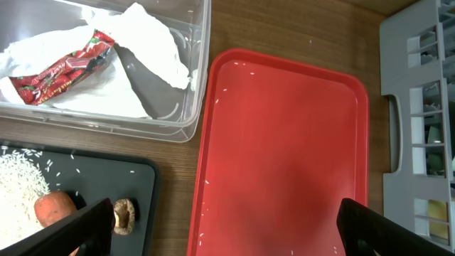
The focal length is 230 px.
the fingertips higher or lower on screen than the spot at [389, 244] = higher
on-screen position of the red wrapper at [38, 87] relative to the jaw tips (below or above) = above
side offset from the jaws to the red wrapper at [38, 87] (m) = left 0.228
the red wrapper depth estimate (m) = 0.276
